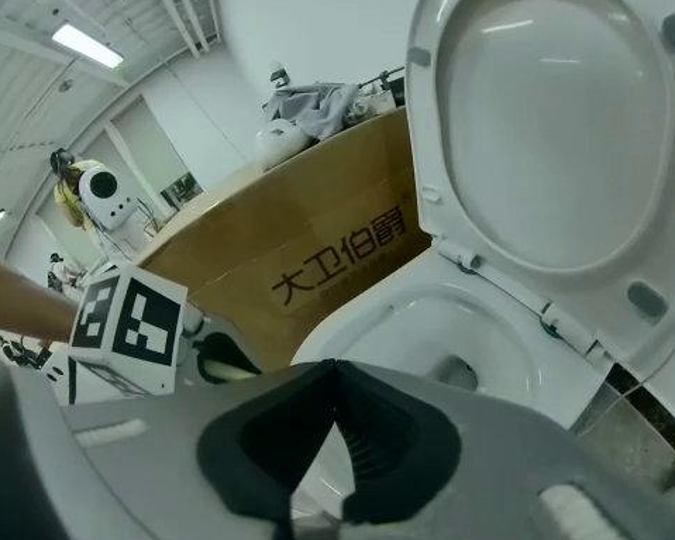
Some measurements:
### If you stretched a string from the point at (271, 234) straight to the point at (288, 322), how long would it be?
0.23 m

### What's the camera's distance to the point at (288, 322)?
0.50 m

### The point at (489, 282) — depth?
0.30 m

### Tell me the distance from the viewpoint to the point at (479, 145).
0.20 m

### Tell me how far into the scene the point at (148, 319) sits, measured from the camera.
0.12 m

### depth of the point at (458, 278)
0.34 m

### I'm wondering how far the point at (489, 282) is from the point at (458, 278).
0.05 m

